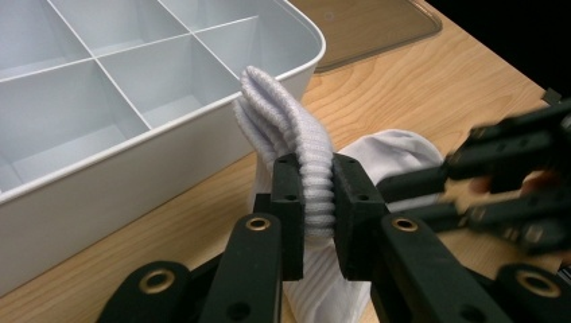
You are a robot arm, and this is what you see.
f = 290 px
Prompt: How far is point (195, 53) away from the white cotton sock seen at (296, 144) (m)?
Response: Roughly 0.204 m

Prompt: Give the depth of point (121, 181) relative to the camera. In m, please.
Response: Roughly 0.184 m

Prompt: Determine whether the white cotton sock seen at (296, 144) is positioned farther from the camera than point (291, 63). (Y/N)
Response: N

